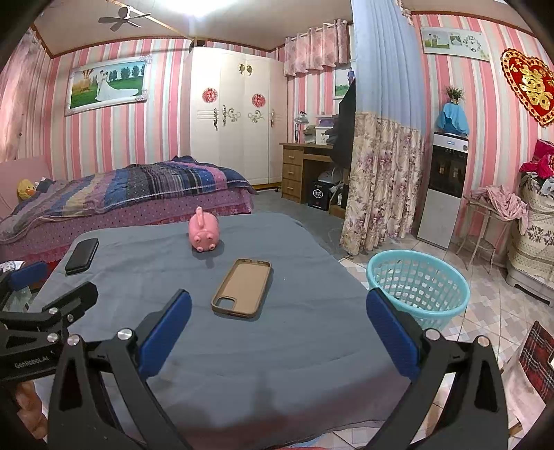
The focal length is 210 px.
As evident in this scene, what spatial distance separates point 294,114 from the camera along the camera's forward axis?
303.3 cm

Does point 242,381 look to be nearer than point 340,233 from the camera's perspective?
Yes

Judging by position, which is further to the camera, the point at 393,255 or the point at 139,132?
the point at 139,132

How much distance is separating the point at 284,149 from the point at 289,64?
5.158 feet

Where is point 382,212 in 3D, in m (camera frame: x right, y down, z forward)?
(0.734, -0.106, 1.366)

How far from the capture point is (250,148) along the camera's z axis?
2.931 m

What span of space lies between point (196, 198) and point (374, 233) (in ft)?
4.036

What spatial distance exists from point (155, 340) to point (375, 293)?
0.344 ft

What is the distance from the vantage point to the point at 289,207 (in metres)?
2.447

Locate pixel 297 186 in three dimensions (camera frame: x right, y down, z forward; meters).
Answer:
(0.242, -0.510, 2.613)

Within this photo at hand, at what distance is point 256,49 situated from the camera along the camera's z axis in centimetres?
285.3

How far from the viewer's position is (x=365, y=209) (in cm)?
125.3

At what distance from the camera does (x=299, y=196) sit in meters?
2.611

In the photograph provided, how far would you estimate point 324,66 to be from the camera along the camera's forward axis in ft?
7.469

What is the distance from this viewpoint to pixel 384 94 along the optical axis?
101.8cm

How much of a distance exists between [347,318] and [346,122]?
5.835ft

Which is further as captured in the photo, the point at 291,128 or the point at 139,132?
the point at 291,128

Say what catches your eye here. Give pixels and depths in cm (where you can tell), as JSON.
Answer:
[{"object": "water dispenser", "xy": [446, 187]}, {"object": "teal mesh basket", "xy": [417, 289]}, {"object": "desk", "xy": [305, 170], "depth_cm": 247.9}, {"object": "floral curtain", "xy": [381, 180], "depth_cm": 125.1}]
